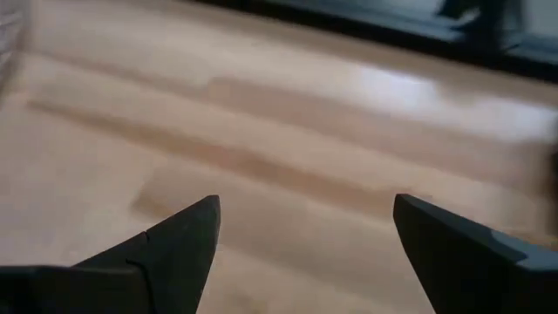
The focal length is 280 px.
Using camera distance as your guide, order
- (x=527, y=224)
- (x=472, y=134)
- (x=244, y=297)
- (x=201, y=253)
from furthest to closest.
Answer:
(x=472, y=134), (x=527, y=224), (x=244, y=297), (x=201, y=253)

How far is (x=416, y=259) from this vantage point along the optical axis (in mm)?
91

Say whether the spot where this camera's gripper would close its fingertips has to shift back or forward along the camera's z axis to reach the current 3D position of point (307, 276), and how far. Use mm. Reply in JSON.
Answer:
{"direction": "forward", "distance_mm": 45}

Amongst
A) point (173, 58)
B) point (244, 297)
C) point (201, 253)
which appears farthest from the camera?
point (173, 58)

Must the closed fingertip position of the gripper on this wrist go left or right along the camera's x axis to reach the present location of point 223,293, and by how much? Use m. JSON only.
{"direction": "left", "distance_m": 0.043}

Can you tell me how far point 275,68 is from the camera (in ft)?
0.722

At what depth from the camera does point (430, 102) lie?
0.691 ft

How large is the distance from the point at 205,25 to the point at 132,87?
0.081 metres

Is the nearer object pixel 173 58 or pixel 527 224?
pixel 527 224

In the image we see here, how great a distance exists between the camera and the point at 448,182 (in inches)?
7.16

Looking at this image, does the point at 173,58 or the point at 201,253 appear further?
the point at 173,58

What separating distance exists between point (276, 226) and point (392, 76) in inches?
5.80

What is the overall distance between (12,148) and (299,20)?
22.7 cm

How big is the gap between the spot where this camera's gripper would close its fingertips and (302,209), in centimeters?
6.3

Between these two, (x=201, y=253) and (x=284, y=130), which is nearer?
(x=201, y=253)

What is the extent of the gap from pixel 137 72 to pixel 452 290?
0.232 metres

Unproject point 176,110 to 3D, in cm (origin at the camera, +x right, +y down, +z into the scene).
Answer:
(-7.7, -3.3, 20.0)

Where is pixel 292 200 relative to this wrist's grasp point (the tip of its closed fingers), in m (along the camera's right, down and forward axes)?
(-0.006, 0.008, 0.064)

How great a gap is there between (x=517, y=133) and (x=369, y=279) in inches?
6.04

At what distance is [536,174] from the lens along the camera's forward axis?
0.612 feet

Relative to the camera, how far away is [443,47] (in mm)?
225

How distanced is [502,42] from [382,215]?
171 mm

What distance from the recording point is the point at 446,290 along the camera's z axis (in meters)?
0.077

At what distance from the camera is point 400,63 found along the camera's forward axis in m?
0.227

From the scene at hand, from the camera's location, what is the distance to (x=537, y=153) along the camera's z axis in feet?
0.634

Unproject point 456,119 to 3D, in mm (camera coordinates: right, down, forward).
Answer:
(124, -27, 204)

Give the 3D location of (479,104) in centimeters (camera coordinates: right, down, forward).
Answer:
(14.6, -4.0, 21.1)
